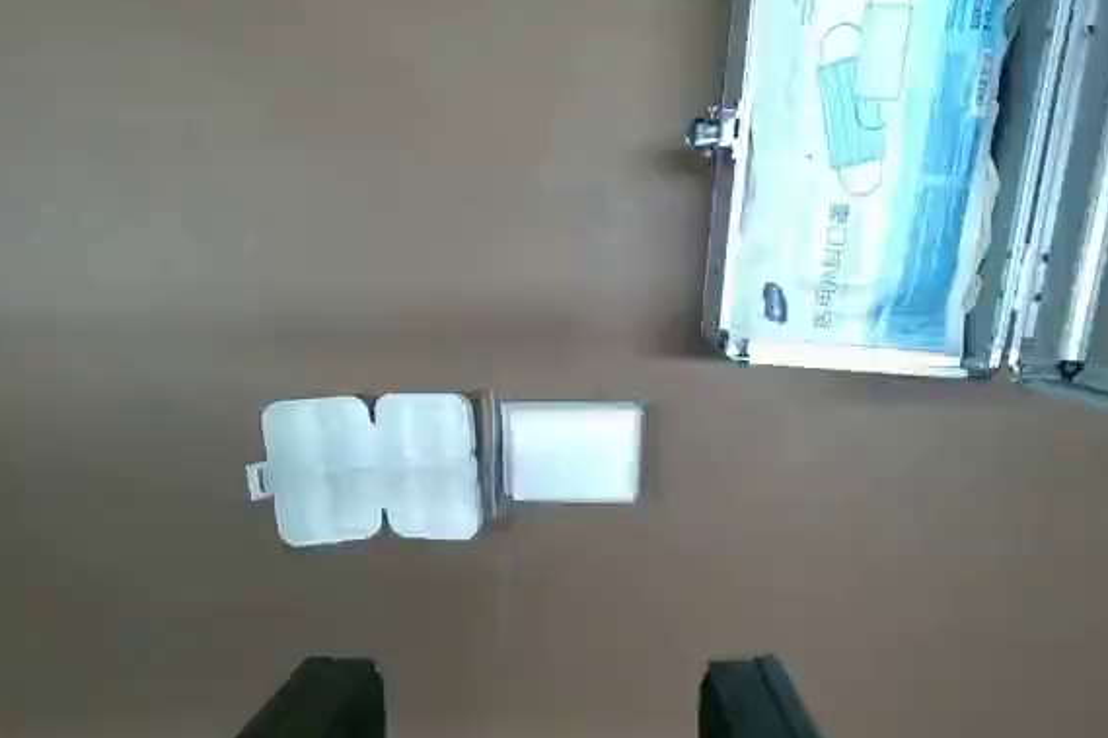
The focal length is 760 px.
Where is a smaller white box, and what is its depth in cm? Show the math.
Location: (571, 450)
Edge pixels: (505, 452), (641, 452)
Apparent size = 641 - 505 = 136 px
True size ~ 9.8 cm
Distance = focal length * true size / apparent size = 760 * 9.8 / 136 = 54.8 cm
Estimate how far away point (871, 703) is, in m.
0.598
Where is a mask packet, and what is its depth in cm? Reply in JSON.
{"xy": [859, 199], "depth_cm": 42.9}
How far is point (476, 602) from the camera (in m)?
0.593
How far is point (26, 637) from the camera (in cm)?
61.6
